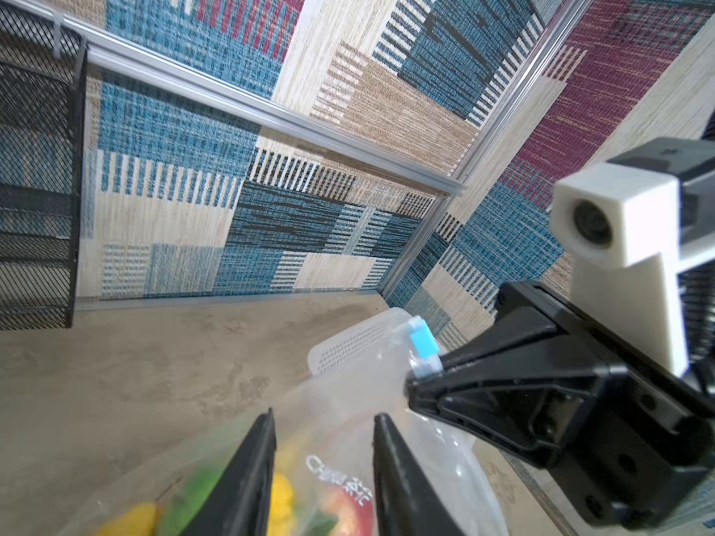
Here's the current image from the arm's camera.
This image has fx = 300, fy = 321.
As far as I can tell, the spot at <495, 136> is 77.8 cm from the camera.
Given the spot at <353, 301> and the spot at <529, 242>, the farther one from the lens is the spot at <353, 301>.
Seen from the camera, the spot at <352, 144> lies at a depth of 53.2 cm.
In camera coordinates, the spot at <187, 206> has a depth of 49.3 cm.
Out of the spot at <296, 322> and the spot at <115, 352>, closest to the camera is the spot at <115, 352>.
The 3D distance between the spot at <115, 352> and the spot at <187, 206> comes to 24.5 cm.
